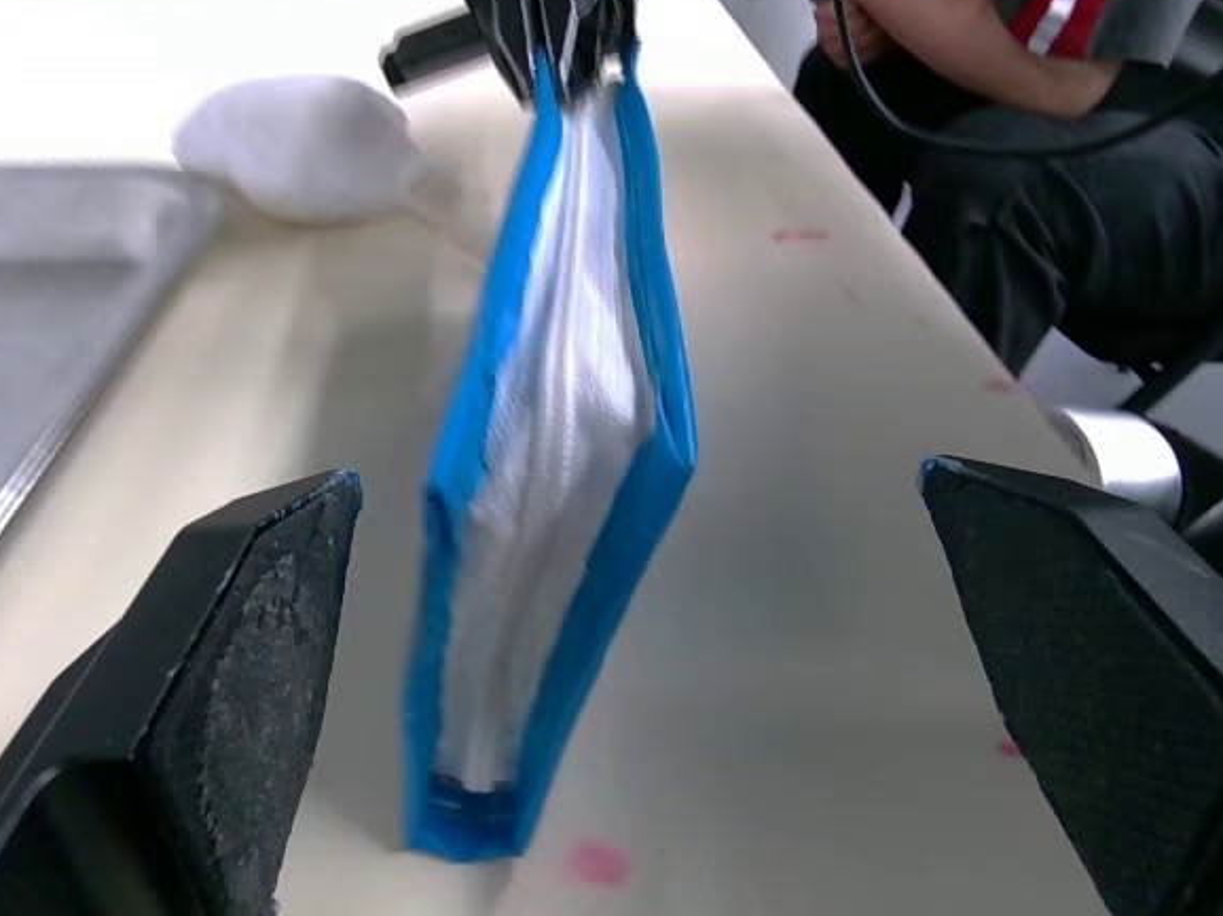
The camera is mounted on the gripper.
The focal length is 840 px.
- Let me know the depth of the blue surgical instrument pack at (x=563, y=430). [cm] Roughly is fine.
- ~12 cm
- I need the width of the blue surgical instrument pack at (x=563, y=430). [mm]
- ~34 mm
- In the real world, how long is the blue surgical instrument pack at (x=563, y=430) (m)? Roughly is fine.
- ~0.14 m
